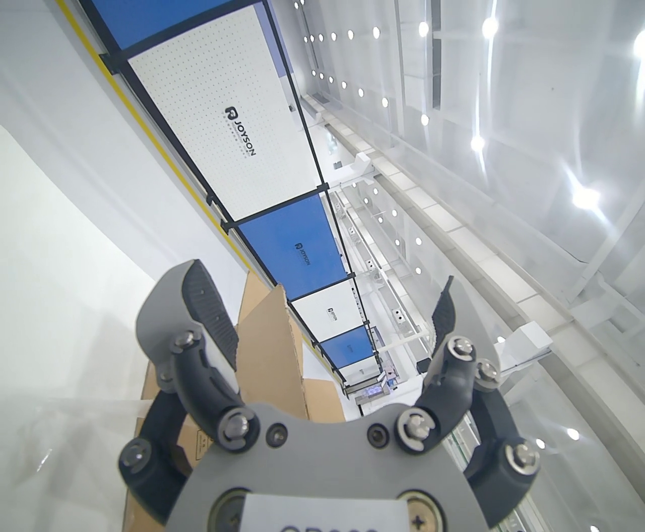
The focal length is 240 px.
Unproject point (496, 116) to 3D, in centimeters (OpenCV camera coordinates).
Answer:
(315.7, -284.3, 434.4)

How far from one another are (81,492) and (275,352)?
253 mm

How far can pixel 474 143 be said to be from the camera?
499.1 cm

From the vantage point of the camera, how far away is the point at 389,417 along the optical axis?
0.200 feet

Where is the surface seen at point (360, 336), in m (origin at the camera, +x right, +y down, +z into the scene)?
(0.596, 1.339, 4.553)

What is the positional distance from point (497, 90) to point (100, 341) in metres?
6.040

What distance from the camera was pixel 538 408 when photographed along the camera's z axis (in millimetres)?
4916

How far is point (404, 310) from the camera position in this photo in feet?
23.274

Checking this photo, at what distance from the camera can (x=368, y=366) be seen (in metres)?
5.463

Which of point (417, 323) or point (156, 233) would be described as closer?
point (156, 233)

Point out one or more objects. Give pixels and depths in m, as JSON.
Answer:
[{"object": "wall panels", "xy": [241, 132], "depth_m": 1.987}]

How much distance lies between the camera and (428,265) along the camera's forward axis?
7.247 meters

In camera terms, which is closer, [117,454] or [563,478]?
[117,454]

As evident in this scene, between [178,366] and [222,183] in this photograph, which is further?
[222,183]

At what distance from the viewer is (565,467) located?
4.268m

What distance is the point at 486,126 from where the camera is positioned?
460.9 centimetres

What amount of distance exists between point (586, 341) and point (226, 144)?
6644mm

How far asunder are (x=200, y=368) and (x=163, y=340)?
0.061ft
